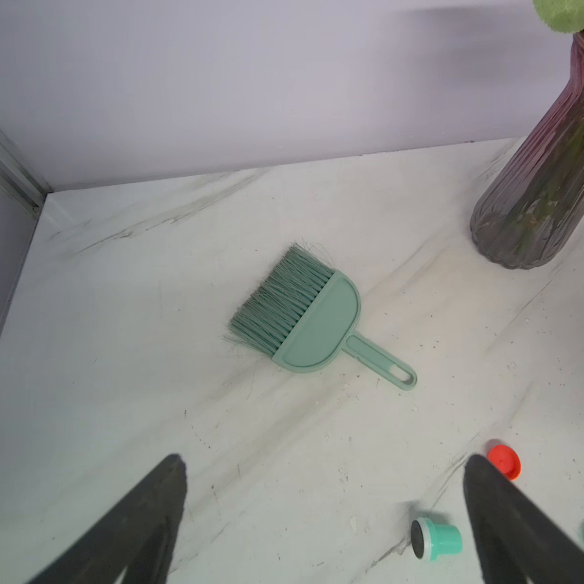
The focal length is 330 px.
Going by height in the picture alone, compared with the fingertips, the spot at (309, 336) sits higher.
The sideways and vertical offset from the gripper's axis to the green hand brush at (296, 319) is 0.036 metres to the left and 0.099 metres down.
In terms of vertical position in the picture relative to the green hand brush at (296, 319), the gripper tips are further down.
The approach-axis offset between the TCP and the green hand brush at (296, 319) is 0.238 metres.
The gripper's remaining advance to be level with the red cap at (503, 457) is 0.136 metres.
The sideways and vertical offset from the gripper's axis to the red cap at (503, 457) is 0.157 metres to the right and 0.172 metres down.
